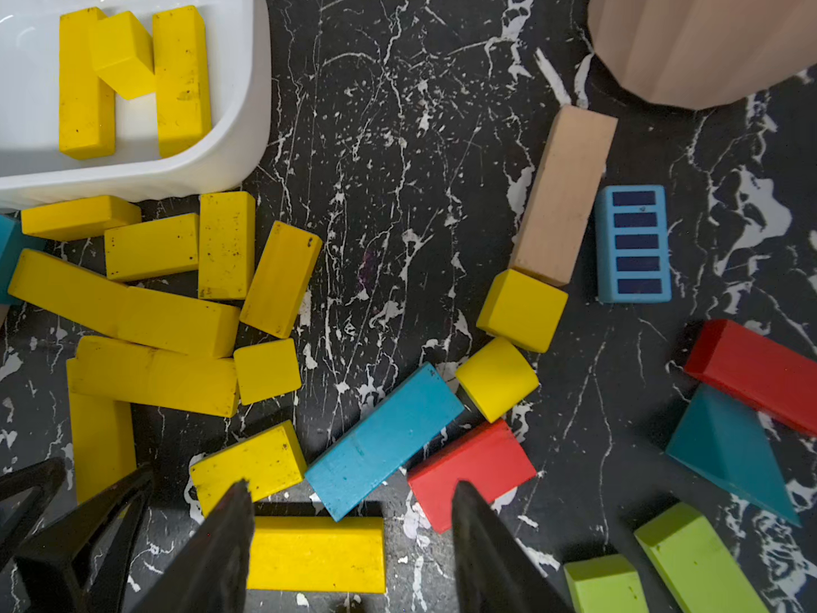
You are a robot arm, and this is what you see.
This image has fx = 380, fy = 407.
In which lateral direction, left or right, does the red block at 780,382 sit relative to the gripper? Right.
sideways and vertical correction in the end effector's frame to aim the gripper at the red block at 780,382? Right 20.5 cm, then down 3.3 cm.
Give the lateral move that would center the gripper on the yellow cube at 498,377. Right 7.1 cm.
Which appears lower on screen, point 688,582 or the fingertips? Point 688,582.
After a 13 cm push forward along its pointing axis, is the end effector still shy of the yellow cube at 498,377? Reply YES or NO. NO.
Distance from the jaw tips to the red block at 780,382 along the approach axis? Approx. 8.3 cm.
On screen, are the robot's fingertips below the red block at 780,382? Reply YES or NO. YES.
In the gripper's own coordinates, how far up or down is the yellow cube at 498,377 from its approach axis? Down 3.4 cm.
